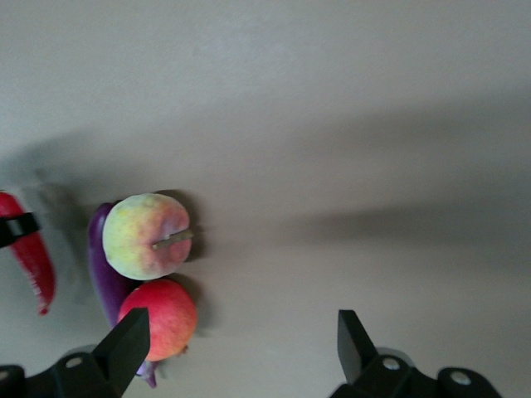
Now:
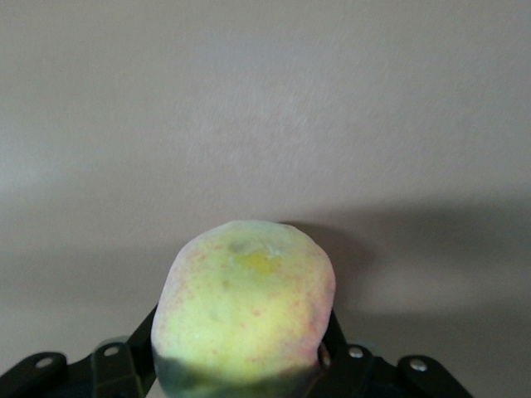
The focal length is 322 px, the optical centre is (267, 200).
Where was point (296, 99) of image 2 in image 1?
[164, 115]
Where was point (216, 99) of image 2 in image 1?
[122, 113]
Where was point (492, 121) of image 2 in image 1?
[257, 130]
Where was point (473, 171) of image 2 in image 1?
[250, 154]
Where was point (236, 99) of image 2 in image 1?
[133, 114]
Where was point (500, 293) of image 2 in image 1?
[266, 212]
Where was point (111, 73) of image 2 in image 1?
[59, 94]
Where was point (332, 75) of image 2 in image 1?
[180, 102]
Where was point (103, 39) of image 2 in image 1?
[49, 72]
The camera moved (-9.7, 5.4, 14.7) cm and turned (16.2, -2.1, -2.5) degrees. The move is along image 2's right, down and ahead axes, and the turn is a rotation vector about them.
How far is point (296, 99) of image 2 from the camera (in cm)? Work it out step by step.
In image 1: (164, 115)
Lens distortion: small
Corrected for the turn = (164, 115) rotated by (-16.2, 2.1, 2.5) degrees = (182, 204)
Parallax in x = 182 - 296 = -114 px
Pixels from centre = 182 - 267 = -85 px
Depth = (focal length · move right - pixels from centre · move ahead) / parallax = (322 · (-9.7) - (-85) · 14.7) / (-114) = (-3123.4 - (-1249.5)) / (-114) = -1873.9 / (-114) = 16.4 cm
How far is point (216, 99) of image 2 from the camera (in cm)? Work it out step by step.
In image 1: (122, 113)
Lens distortion: small
Corrected for the turn = (122, 113) rotated by (-16.2, 2.1, 2.5) degrees = (143, 201)
Parallax in y = 201 - 99 = 102 px
Pixels from centre = 201 - 200 = 1 px
Depth = (focal length · move down - pixels from centre · move ahead) / parallax = (322 · 5.4 - 1 · 14.7) / 102 = (1738.8 - 14.7) / 102 = 1724.1 / 102 = 16.9 cm
